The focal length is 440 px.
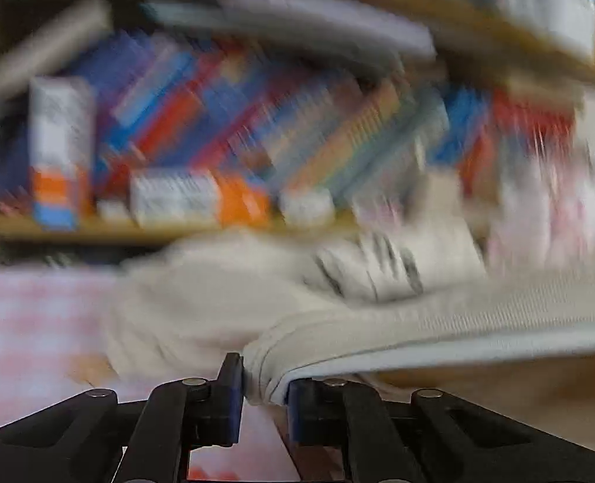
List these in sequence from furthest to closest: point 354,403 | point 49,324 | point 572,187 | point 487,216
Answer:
point 487,216 → point 572,187 → point 49,324 → point 354,403

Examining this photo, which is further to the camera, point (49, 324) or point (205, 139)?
point (205, 139)

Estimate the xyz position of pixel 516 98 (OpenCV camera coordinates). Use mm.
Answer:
(336, -218, 581)

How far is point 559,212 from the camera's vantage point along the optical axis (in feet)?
1.567

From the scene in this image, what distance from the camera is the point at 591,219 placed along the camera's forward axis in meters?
0.476

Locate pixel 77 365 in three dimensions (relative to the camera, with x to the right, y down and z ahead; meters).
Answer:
(-0.162, 0.091, 0.285)

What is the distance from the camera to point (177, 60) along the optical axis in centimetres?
44.1

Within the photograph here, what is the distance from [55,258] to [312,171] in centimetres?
32.1

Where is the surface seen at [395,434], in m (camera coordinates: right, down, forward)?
(0.019, 0.036, 0.076)

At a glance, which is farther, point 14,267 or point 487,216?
point 487,216

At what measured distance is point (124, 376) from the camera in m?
0.282

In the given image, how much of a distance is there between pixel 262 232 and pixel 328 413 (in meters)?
0.391

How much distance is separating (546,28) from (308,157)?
14.45 inches

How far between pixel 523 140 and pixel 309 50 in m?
0.379

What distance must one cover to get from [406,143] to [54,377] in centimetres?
48.5

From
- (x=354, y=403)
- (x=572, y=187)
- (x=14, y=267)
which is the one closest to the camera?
(x=354, y=403)

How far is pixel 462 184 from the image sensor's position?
0.588 m

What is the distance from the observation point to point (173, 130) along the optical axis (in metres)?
0.466

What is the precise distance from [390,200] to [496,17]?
28.0 centimetres

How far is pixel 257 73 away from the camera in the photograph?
0.471 m

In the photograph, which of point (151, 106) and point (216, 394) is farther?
point (151, 106)

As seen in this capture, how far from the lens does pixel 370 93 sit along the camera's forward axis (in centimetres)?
52.3

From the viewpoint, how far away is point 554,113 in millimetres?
609
